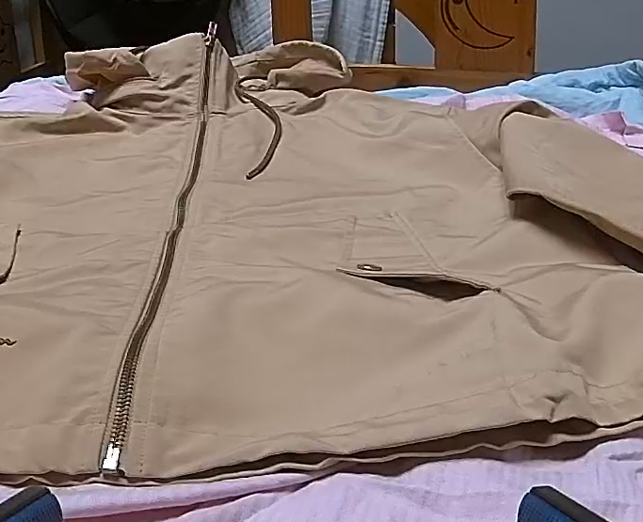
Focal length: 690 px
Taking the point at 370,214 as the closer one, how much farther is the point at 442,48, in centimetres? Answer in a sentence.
The offset in depth of the point at 442,48 relative to the point at 370,214 is 29.9 cm.
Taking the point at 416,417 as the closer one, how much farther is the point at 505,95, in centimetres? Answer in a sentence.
The offset in depth of the point at 505,95 relative to the point at 416,417 is 45.2 cm.
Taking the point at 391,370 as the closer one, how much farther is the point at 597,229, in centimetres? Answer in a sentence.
The offset in depth of the point at 597,229 relative to the point at 391,370 is 13.2 cm.
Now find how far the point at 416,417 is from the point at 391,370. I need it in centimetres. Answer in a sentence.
The straight-line distance between the point at 391,370 and the point at 416,417 is 4.1 cm.
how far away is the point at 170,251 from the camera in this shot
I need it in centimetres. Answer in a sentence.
Looking through the camera, the point at 170,251 is about 45.2 cm away.
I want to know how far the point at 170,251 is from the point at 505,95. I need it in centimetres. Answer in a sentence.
A straight line from the point at 170,251 to the point at 505,95 would be 44.3 cm long.
